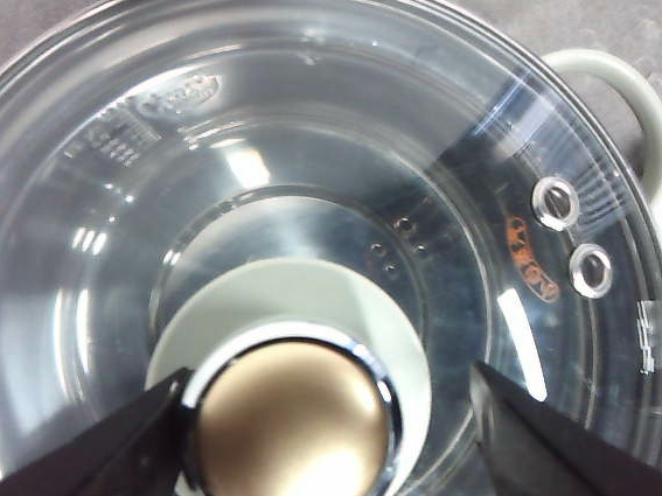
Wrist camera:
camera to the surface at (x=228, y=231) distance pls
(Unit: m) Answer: approx. 0.263m
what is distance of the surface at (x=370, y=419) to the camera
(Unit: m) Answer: approx. 0.107m
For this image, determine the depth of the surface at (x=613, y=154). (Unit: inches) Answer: approx. 6.7in
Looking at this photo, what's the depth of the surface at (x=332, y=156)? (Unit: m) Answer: approx. 0.248m
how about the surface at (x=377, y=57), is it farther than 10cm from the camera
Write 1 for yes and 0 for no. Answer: 1
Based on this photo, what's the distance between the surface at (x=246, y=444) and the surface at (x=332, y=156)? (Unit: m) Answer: approx. 0.165m
